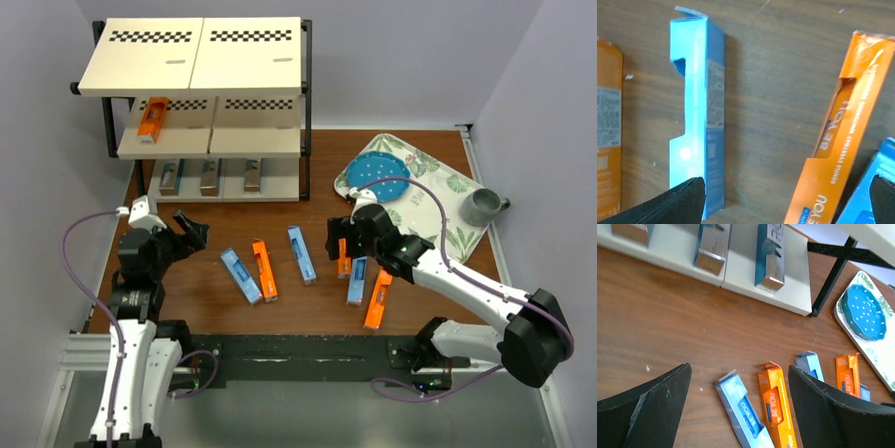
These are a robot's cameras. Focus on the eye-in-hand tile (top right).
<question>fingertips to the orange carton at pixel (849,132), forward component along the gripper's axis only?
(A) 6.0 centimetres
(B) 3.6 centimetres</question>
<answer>A</answer>
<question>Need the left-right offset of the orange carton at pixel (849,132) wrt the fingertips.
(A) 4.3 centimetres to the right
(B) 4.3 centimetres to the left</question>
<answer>A</answer>
